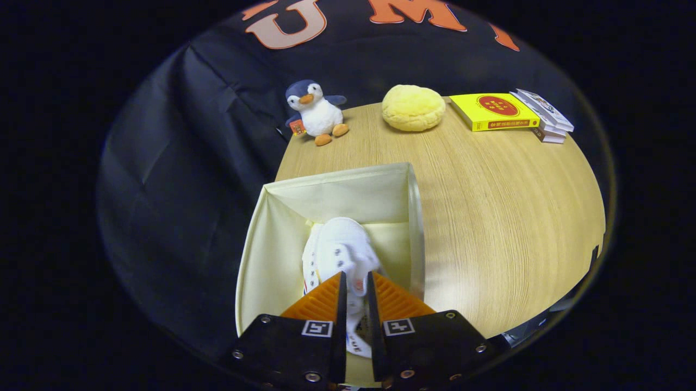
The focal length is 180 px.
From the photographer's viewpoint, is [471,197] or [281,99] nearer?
[471,197]

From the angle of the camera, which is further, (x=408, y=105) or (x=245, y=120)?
(x=245, y=120)

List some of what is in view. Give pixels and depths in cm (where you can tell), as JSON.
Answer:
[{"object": "white shoe", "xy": [340, 247]}, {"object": "open cream fabric storage box", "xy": [272, 239], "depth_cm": 24.3}, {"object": "yellow round cushion", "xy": [413, 107], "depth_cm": 33.0}, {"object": "yellow book", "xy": [493, 111]}, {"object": "plush penguin", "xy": [316, 113], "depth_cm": 40.5}]

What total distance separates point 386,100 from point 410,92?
0.066 metres

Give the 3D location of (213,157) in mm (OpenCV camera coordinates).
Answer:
(-606, -223, 573)

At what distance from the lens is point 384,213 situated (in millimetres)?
271

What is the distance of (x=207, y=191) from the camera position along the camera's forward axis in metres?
0.545

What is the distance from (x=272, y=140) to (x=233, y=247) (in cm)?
60.3

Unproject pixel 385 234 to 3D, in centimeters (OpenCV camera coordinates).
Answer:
(5.4, 6.2, 29.8)

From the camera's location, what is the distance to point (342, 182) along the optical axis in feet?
0.691

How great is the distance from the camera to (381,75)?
46.6 cm

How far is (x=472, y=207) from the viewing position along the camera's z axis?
0.290 metres

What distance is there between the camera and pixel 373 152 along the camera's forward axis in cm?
41.8

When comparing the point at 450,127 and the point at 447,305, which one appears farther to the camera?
the point at 450,127

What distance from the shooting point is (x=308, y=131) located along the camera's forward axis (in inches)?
17.64

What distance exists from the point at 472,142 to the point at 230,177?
91.8cm

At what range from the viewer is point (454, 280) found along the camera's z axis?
0.808 feet

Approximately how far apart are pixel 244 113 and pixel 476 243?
93.8 cm
